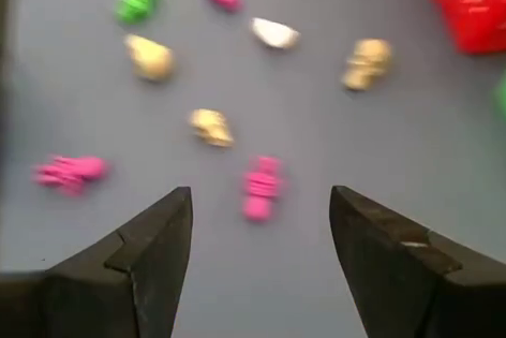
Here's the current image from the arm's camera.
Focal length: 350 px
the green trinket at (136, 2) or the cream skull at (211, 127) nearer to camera cream skull
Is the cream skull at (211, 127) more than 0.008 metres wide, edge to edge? yes
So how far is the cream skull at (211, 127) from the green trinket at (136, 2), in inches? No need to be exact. 4
